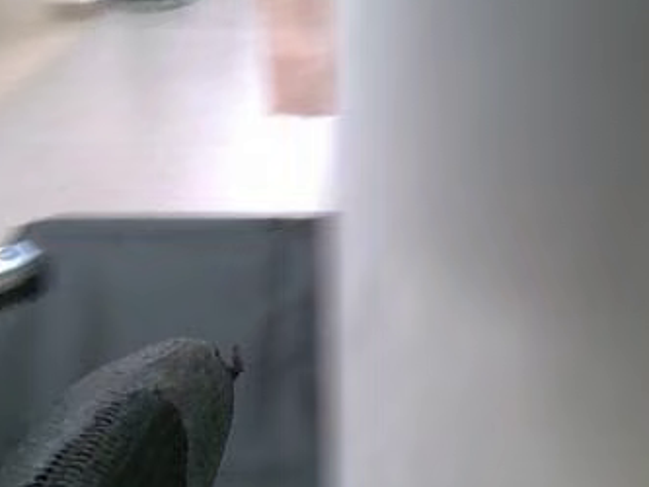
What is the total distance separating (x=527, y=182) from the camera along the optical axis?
42 millimetres

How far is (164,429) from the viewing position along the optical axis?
76mm

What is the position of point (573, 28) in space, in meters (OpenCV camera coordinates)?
(0.012, -0.010, 0.037)

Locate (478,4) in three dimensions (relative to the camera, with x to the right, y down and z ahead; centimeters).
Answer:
(0.8, -1.2, 3.9)

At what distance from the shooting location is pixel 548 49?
0.038 metres

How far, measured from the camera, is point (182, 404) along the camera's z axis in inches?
3.15

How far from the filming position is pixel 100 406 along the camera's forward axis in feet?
0.247

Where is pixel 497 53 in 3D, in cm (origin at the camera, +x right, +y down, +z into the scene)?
(0.9, -0.9, 3.9)

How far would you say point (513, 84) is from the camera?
0.040m

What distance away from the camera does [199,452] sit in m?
0.083

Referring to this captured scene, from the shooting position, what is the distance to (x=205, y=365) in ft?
0.301

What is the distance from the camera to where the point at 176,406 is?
79 mm
